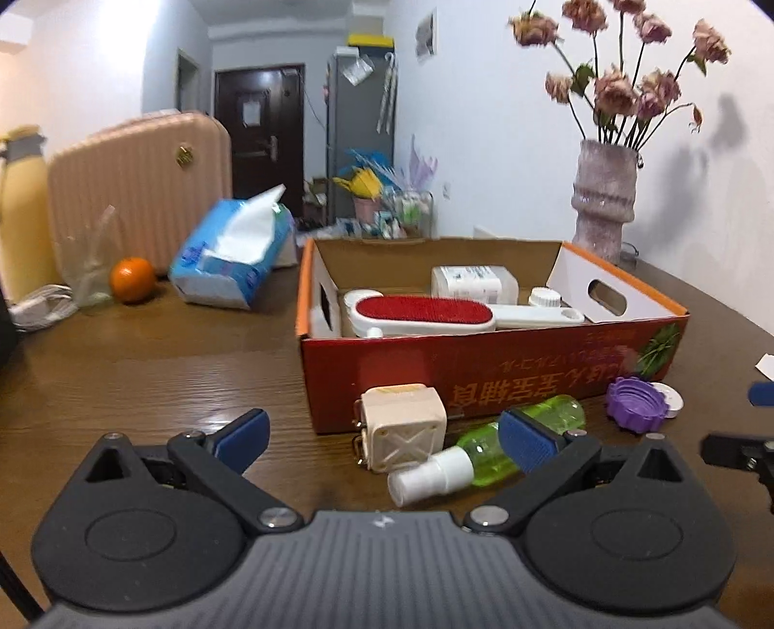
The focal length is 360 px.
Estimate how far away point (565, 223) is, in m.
1.02
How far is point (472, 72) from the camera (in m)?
1.39
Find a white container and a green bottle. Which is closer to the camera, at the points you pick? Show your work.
White container: pixel (487, 285), depth: about 34.9 cm
Green bottle: pixel (477, 461), depth: about 17.3 cm
Comparison: 17.3 < 34.9
Closer to the camera: green bottle
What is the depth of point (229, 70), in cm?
339.7
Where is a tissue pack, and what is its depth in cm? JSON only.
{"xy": [230, 254], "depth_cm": 35.6}
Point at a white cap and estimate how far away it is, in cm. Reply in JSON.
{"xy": [447, 472], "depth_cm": 16.7}
